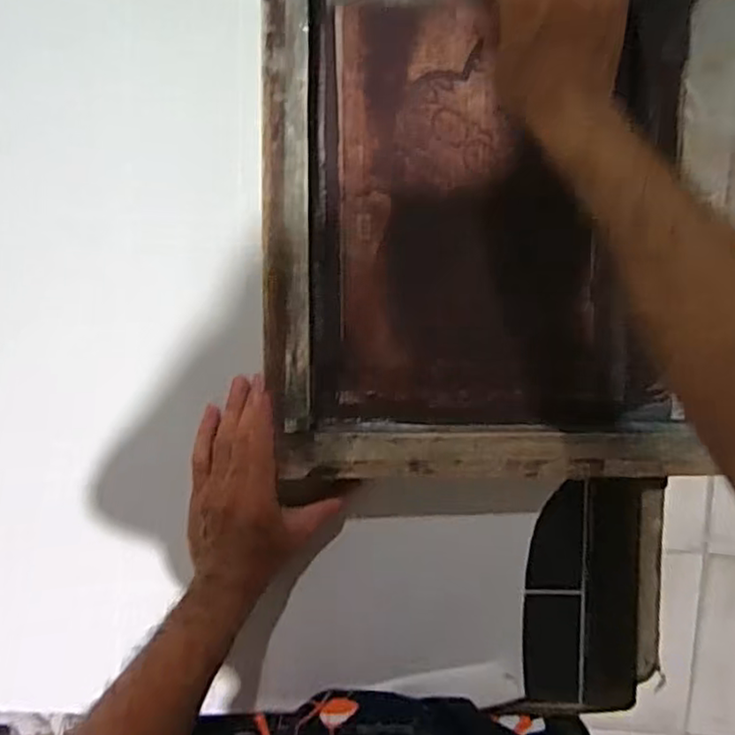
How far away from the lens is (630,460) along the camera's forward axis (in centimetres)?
52.4

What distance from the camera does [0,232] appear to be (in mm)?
511

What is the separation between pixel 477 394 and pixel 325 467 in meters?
0.14

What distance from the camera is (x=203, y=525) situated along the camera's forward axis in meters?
0.53

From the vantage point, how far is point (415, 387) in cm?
53.4

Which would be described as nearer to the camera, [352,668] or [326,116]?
[326,116]

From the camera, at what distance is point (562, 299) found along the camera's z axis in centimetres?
51.6

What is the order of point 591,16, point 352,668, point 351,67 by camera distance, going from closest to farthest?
point 591,16
point 351,67
point 352,668

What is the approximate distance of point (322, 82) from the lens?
1.562 feet

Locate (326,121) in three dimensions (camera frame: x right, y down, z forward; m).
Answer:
(-0.034, -0.206, 0.483)

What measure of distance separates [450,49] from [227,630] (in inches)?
18.95

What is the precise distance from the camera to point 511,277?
515 mm

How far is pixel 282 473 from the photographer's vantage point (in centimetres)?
51.7

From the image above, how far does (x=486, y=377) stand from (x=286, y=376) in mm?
168

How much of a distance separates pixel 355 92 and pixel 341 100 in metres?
0.01

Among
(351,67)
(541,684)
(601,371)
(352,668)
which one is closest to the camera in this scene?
(351,67)

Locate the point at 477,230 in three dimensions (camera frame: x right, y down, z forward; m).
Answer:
(0.093, -0.119, 0.508)

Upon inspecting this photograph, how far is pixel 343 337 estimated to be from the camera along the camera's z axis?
0.52 m

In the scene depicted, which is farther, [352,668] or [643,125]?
[352,668]

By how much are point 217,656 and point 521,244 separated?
388 millimetres

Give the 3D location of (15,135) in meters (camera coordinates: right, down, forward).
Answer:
(-0.295, -0.197, 0.491)

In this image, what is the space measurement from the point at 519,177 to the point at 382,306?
157mm
